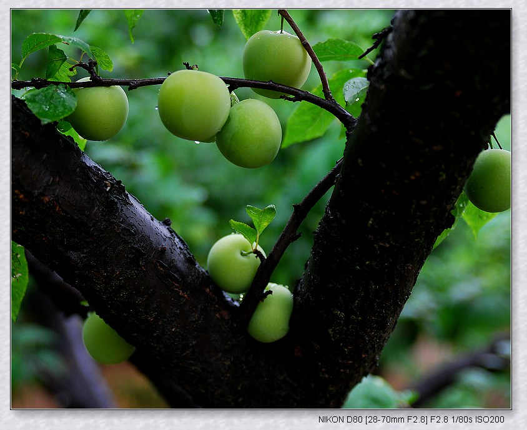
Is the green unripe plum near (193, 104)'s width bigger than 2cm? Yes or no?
Yes
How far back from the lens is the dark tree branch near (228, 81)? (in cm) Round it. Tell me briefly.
The camera is 42cm from the dark tree branch near (228, 81).
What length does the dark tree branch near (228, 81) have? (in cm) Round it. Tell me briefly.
I'd put the dark tree branch near (228, 81) at 20cm.
